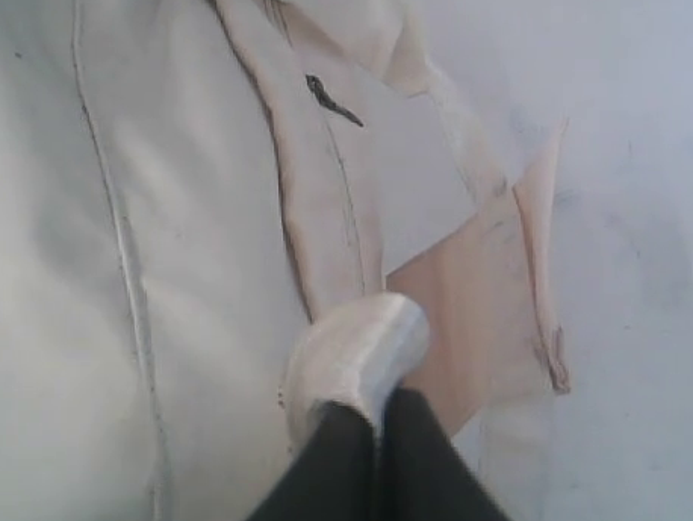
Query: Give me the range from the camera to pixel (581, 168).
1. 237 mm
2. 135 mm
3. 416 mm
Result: 3.
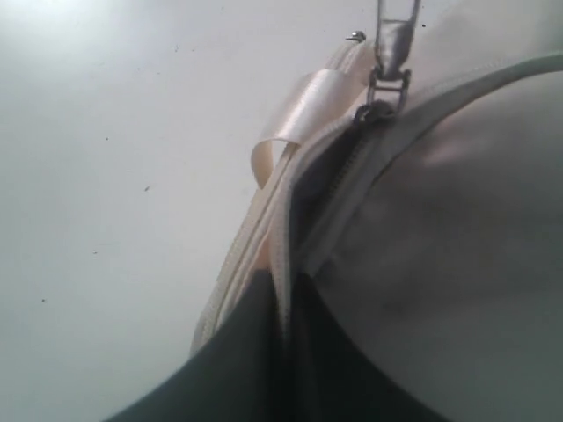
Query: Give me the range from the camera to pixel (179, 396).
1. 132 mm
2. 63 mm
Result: 2.
